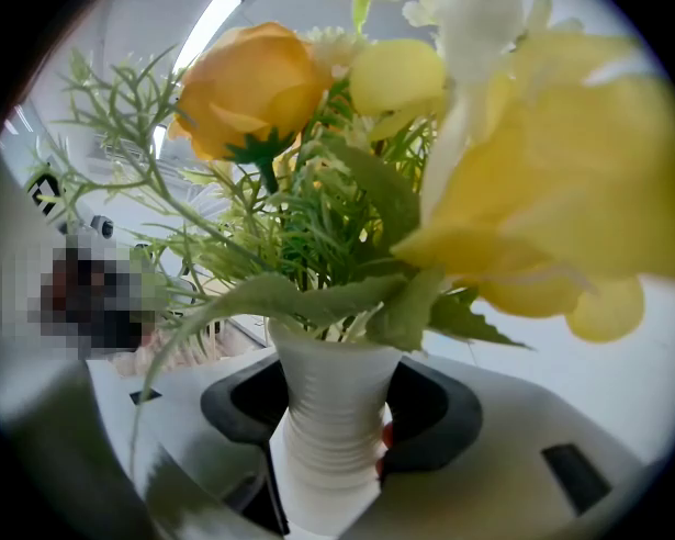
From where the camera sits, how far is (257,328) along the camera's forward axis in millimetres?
1981

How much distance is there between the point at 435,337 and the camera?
737 millimetres

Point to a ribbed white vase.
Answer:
(334, 414)

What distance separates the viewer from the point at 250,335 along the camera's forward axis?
6.208 feet

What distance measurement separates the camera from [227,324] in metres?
2.111

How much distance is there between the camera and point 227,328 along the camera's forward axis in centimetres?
199.8

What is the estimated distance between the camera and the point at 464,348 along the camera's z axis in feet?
1.973

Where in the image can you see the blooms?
[517,200]
